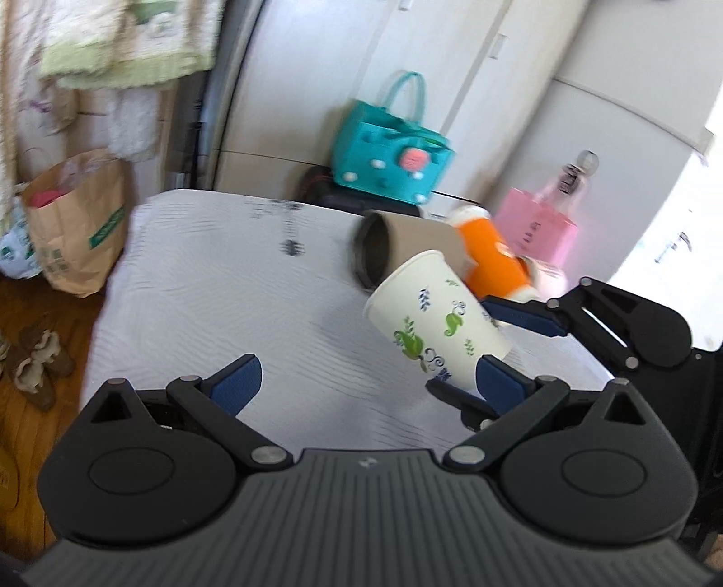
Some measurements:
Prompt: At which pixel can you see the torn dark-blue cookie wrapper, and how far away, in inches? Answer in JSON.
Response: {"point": null, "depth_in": null}

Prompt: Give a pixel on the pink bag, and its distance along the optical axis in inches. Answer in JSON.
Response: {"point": [537, 225], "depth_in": 39.3}

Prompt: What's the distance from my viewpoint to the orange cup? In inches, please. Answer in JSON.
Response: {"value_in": 14.3}

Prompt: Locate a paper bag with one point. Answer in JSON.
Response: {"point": [77, 225]}

